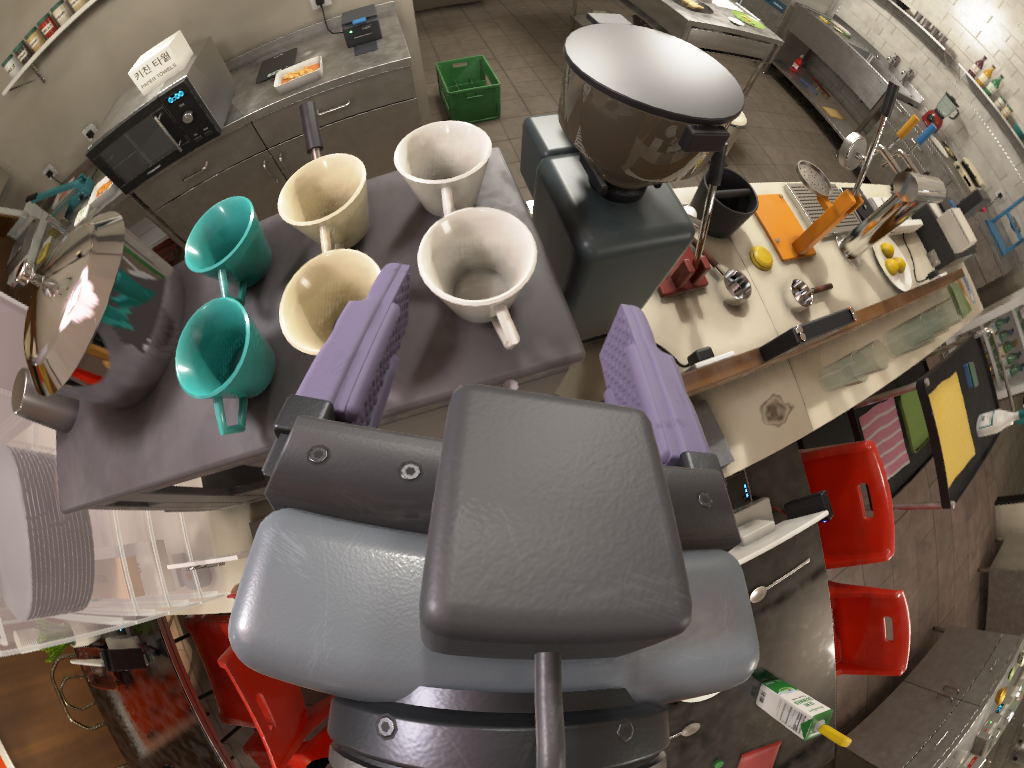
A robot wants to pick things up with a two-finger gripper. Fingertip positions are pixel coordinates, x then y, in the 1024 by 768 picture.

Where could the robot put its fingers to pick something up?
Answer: [[425, 305], [538, 290]]

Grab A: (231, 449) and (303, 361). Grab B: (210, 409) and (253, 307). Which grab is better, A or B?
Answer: B

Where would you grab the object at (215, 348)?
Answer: [[210, 409], [255, 307]]

